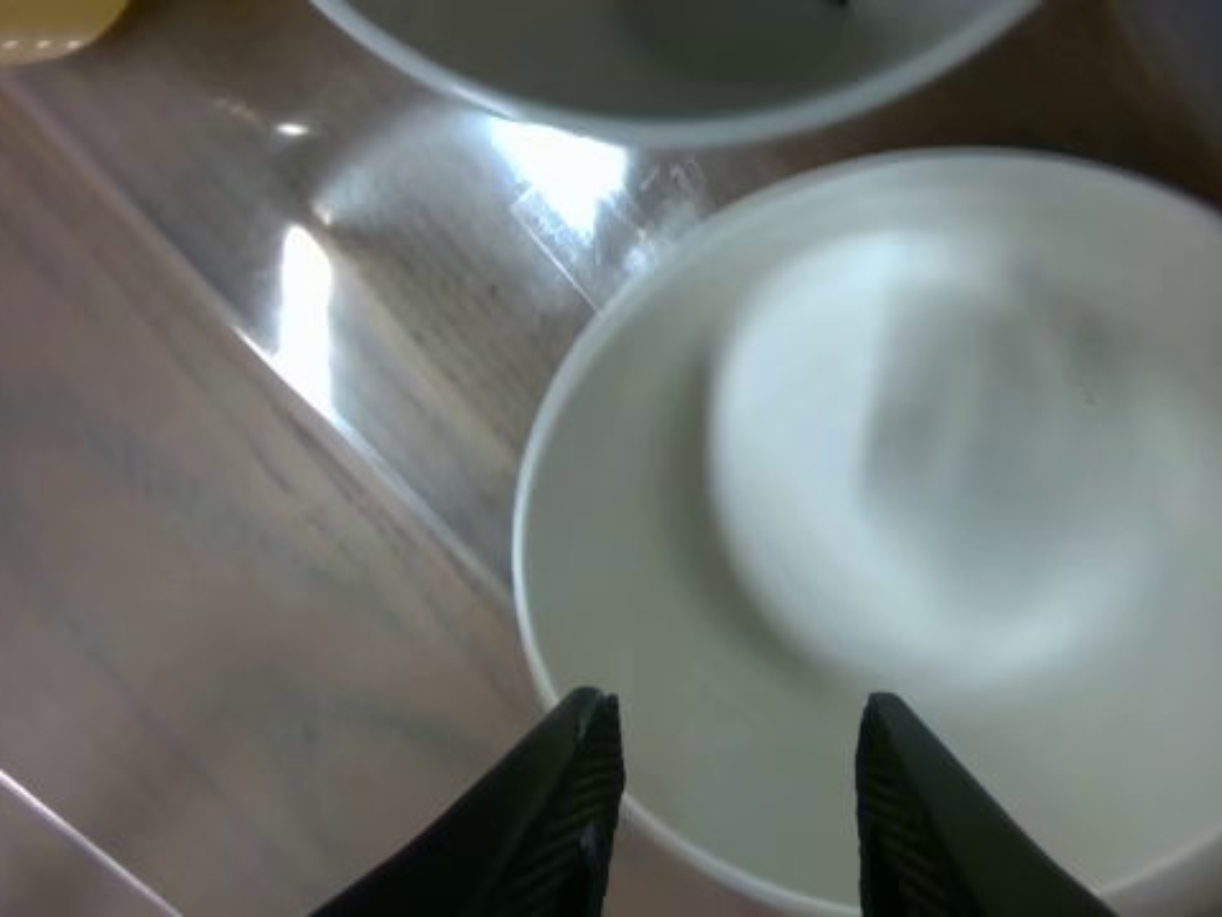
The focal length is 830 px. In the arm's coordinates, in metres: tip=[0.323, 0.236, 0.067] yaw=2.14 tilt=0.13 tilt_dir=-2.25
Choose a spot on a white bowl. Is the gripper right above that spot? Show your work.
White bowl: pixel (637, 72)
Where the gripper would land: (745, 517)
Error right in the picture ≈ -0.019 m
Error up in the picture ≈ 0.082 m
Picture right, in the arm's axes = (cos(yaw), sin(yaw)) = (cos(2.14), sin(2.14)) = (-0.539, 0.842)
Picture up, in the arm's axes = (-sin(yaw), cos(yaw)) = (-0.842, -0.539)
Move = error right · picture right + error up · picture up = -0.019 · (-0.539, 0.842) + 0.082 · (-0.842, -0.539) = (-0.059, -0.060) m
New position = tip + move = (0.323, 0.236) + (-0.059, -0.060) = (0.264, 0.176) m
Length of the move = √((-0.059)² + (-0.060)²) = 0.084 m
Lined up (within 0.02 m)? 0.084 ≥ 0.02, so no
